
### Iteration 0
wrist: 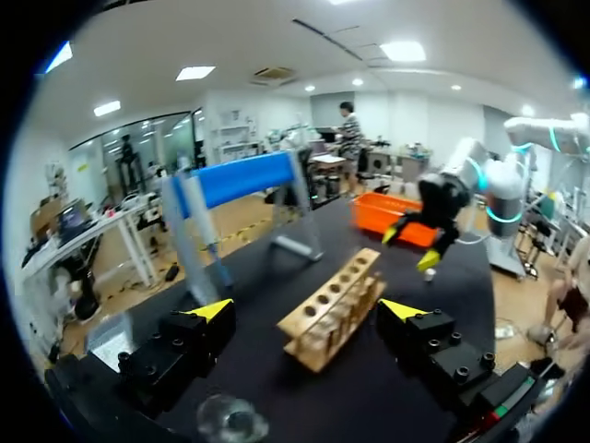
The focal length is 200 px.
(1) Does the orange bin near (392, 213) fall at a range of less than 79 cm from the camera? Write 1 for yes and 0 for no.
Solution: 1
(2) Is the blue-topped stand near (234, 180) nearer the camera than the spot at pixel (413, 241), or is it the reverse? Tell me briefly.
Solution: It's the blue-topped stand near (234, 180).
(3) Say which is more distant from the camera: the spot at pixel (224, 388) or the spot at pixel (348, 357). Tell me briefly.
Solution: Looks like the spot at pixel (348, 357).

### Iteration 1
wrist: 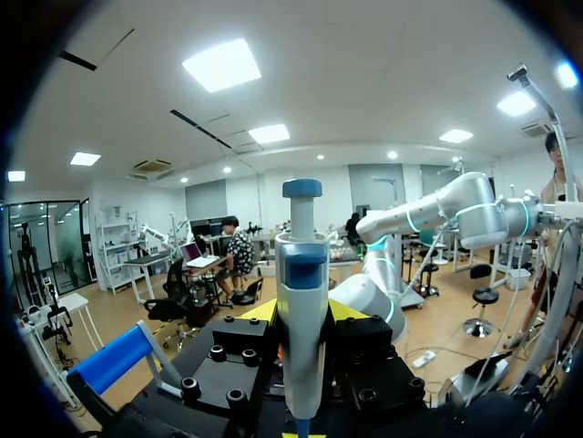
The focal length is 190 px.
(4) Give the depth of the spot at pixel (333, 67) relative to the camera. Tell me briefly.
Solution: 139 cm or so.
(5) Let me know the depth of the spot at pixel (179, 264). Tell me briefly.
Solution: Somewhere near 157 cm.
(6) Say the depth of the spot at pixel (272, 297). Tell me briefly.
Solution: Looks like 284 cm.
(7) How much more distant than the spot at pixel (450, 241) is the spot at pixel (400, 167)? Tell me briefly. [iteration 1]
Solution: My estimate is 169 cm.

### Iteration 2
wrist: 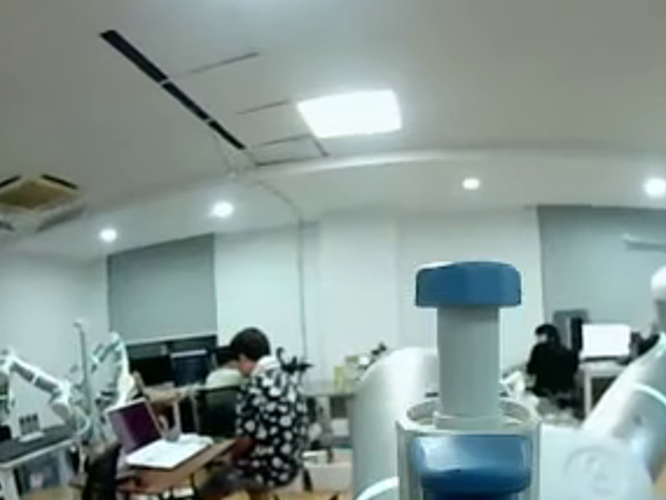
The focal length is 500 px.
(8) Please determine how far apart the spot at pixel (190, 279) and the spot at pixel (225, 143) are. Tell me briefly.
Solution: I'd say 275 cm.
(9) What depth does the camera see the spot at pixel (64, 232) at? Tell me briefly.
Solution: Around 460 cm.
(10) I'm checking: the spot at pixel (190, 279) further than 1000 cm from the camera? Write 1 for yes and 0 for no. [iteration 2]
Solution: 0
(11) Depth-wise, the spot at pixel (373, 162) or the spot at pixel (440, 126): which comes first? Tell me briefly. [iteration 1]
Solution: It looks like the spot at pixel (440, 126) is nearer.
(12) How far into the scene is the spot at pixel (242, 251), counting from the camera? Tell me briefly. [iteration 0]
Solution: The spot at pixel (242, 251) sits about 54 cm away.
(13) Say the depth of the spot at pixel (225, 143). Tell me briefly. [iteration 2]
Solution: 354 cm or so.
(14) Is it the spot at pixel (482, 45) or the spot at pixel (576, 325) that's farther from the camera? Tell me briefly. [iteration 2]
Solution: The spot at pixel (576, 325) is further away.
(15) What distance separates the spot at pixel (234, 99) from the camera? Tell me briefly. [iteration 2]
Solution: Roughly 290 cm.
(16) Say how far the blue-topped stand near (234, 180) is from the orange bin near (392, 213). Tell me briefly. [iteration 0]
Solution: Roughly 45 cm.
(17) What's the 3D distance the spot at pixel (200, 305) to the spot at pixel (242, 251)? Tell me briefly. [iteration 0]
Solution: Estimated: 22 cm.
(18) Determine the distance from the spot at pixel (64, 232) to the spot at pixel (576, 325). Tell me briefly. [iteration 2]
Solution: Best guess: 545 cm.
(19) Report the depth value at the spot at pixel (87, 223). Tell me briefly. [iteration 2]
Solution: The spot at pixel (87, 223) sits about 451 cm away.
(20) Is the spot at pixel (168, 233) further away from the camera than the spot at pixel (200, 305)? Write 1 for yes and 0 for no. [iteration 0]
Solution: 1
